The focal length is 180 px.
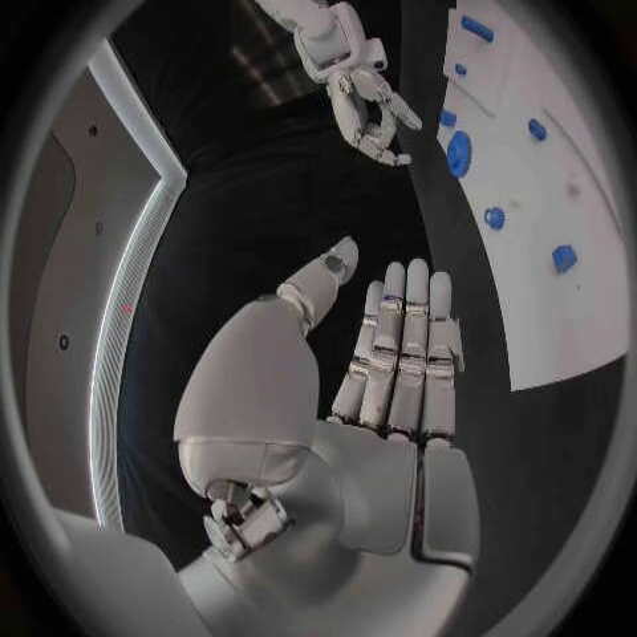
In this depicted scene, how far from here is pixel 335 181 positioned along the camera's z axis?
0.98m

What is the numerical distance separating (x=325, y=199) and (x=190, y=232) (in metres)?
0.93

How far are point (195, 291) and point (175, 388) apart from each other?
1.369ft

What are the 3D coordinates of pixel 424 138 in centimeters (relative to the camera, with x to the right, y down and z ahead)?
(26.3, -36.8, 33.3)

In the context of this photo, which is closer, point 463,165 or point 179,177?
point 463,165

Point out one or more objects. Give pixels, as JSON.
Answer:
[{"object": "gear", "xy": [459, 151]}]

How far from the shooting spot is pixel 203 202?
3.641 feet

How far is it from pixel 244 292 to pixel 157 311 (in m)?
0.65

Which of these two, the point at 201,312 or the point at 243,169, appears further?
the point at 243,169

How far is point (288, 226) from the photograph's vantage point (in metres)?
0.90

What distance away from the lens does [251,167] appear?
1157mm

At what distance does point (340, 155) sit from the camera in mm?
1068

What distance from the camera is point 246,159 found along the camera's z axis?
3.986 ft

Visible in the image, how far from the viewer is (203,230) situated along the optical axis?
99.5 cm

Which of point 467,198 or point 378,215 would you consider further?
point 378,215

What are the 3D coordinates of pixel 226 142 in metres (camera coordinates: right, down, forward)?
(-0.834, -1.239, 1.183)

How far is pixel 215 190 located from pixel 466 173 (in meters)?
1.53

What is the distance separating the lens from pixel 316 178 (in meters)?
1.01
